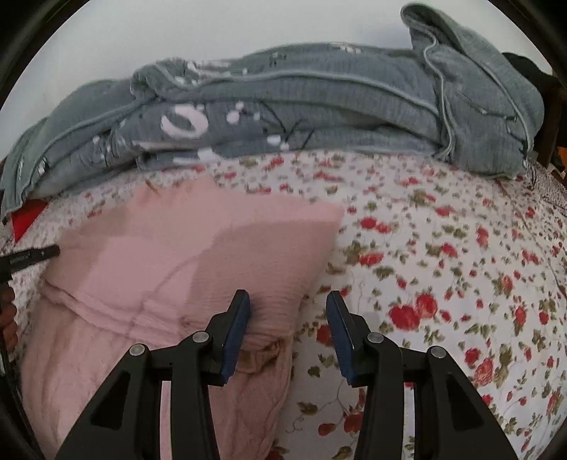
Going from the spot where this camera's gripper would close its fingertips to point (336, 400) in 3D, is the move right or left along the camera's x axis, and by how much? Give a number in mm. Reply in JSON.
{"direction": "right", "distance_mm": 26}

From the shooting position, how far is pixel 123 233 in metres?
0.223

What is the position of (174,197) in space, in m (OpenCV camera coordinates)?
(-0.157, -0.060, 0.268)

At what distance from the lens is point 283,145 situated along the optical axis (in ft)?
1.083

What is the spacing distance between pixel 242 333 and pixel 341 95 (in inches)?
13.09

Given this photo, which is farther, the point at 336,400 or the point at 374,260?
the point at 374,260

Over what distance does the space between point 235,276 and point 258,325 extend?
43 millimetres

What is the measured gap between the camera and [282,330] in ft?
0.368

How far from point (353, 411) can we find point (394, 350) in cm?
5.8

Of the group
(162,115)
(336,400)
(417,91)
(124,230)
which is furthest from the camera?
(162,115)

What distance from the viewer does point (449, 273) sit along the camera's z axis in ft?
0.493

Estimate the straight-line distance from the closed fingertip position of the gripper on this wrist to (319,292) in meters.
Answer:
0.034

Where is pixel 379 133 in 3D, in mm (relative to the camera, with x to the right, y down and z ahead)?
(154, -181, 314)

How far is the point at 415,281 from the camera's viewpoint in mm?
150

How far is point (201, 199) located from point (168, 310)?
0.162m

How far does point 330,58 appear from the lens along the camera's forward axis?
0.276 m

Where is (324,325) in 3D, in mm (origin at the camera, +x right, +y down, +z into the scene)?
(24, 56, 136)

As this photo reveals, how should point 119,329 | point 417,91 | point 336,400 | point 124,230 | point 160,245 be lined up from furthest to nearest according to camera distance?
point 417,91 > point 124,230 > point 160,245 > point 119,329 > point 336,400

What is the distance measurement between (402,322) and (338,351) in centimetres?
7.0

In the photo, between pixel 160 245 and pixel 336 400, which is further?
pixel 160 245

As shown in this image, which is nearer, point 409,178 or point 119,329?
point 119,329

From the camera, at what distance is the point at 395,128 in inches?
12.16

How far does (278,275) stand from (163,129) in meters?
0.356

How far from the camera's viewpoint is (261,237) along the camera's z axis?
170 mm

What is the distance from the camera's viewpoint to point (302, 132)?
32.4cm

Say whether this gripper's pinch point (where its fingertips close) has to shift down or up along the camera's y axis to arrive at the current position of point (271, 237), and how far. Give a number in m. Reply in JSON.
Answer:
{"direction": "up", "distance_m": 0.039}

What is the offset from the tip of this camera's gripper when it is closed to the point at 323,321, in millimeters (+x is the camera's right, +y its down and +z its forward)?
(23, 18, 9)
